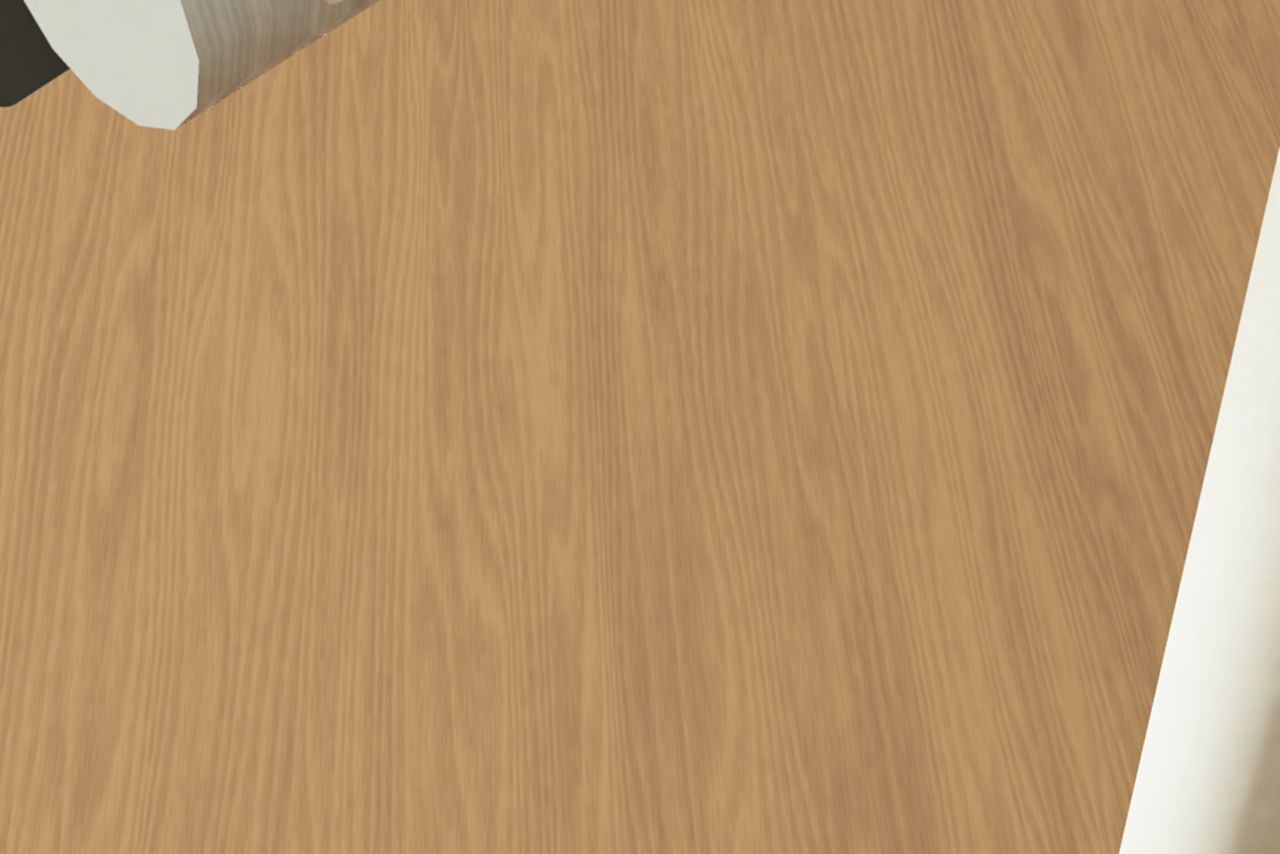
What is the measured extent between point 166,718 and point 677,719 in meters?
0.185

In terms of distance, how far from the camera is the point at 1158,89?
1.072 metres

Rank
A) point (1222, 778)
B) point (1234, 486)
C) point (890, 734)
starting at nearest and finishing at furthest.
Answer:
1. point (1234, 486)
2. point (1222, 778)
3. point (890, 734)

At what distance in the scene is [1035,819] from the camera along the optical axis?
2.618ft

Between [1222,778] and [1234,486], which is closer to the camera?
[1234,486]

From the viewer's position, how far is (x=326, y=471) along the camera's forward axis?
90.1cm

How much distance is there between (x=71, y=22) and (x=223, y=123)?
644mm

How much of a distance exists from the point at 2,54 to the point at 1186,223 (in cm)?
61.6

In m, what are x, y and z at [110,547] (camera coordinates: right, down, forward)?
(-0.204, 0.046, 0.873)

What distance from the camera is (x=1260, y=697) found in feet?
1.651

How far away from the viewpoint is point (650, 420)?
92.3 centimetres

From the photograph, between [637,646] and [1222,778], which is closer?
[1222,778]

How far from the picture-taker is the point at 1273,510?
0.464m

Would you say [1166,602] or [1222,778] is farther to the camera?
[1166,602]

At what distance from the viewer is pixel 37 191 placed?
1.009m

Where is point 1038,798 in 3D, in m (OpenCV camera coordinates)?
(0.141, 0.132, 0.804)

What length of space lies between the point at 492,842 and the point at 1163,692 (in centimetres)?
31.9

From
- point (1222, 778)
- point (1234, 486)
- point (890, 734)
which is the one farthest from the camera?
point (890, 734)

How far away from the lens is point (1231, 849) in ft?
1.785

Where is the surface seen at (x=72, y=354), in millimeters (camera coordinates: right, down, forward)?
(-236, -30, 942)

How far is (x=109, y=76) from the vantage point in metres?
0.411

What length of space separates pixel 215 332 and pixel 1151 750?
1.702 ft

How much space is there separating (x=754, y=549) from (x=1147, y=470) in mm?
165
